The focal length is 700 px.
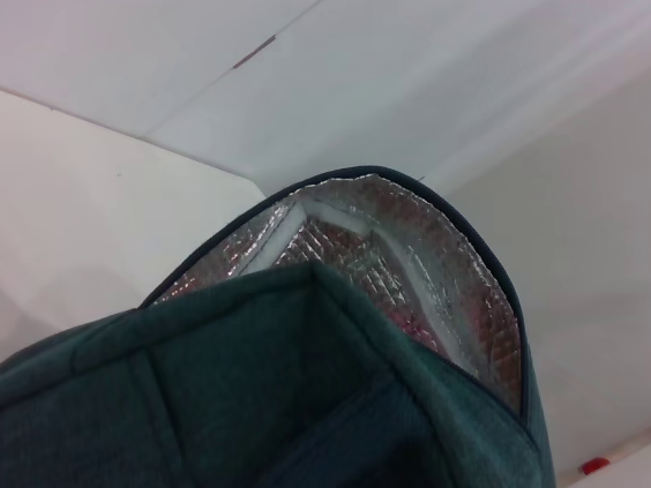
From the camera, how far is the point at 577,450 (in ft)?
4.896

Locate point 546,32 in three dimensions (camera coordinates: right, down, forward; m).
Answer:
(0.269, -0.257, 0.870)

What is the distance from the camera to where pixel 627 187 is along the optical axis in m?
1.370

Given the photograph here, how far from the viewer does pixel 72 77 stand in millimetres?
481

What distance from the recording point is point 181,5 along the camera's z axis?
0.468m

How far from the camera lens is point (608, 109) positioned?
4.462 ft

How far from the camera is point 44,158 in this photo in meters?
0.459

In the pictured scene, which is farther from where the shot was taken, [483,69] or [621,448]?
[621,448]

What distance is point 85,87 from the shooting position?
499mm

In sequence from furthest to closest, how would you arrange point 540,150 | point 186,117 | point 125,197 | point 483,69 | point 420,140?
1. point 540,150
2. point 420,140
3. point 483,69
4. point 186,117
5. point 125,197

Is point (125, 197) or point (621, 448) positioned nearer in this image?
point (125, 197)

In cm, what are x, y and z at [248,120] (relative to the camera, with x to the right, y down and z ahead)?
(-7.4, -11.9, 68.0)

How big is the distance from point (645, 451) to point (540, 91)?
874 mm

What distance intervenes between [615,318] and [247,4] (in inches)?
45.48

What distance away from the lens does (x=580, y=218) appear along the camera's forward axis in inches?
54.80

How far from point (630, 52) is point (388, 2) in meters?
0.723

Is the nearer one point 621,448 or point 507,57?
point 507,57

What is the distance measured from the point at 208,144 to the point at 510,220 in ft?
2.877

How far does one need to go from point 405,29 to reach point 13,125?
372 mm

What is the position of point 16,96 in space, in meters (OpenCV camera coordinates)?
(-0.204, -0.098, 0.469)

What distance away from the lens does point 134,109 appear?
1.831 feet

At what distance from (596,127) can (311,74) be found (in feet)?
2.927

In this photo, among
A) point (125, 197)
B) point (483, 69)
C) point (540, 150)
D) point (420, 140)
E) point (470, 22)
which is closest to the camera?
point (125, 197)
